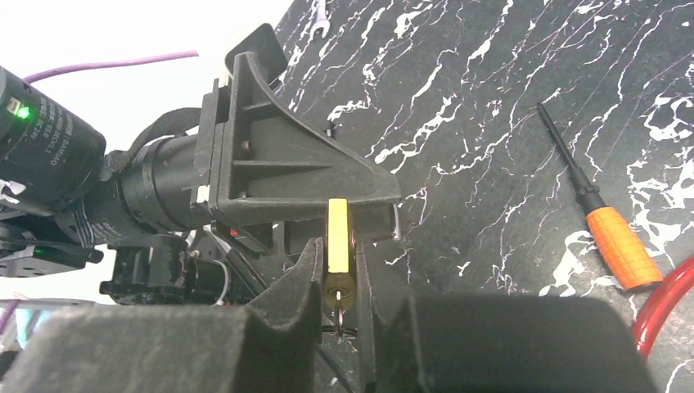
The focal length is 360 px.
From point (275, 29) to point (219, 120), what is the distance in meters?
0.51

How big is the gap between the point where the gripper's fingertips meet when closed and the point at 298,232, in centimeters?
7.3

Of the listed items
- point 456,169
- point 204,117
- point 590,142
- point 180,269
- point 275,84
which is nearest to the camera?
point 204,117

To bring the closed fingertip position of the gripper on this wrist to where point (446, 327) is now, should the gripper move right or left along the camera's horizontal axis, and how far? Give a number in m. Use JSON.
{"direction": "right", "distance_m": 0.017}

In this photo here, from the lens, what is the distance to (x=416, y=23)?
45.8 centimetres

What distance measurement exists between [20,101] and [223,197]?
95 millimetres

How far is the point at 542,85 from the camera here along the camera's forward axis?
348 mm

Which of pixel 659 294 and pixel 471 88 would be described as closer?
pixel 659 294

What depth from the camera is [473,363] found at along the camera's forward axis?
0.03 metres

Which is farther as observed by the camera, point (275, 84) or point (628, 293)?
point (275, 84)

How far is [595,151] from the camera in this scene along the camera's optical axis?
0.31 m

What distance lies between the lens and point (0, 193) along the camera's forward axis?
0.537 feet

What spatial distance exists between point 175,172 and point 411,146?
271 mm

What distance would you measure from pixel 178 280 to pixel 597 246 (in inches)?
15.72

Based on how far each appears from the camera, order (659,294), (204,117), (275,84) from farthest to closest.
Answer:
(275,84)
(659,294)
(204,117)

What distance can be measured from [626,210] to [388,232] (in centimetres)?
21.4

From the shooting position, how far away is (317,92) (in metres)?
0.52

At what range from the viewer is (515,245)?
0.32 meters

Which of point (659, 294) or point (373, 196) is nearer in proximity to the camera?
point (373, 196)

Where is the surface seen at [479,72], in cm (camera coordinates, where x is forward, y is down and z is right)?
(38.9, -14.1, 14.5)

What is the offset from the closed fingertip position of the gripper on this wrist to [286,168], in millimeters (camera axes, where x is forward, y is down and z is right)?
(24, -33, -22)

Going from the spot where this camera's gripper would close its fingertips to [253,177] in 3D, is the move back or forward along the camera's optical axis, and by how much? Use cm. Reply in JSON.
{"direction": "forward", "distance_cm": 2.6}

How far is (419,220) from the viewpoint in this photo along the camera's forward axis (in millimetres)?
370

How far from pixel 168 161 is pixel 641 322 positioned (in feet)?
1.08

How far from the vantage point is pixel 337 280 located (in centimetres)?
12.1

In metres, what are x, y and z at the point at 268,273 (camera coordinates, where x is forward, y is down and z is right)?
(0.460, 0.094, -0.102)

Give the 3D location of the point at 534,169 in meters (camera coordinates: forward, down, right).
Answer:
(0.327, -0.028, 0.173)
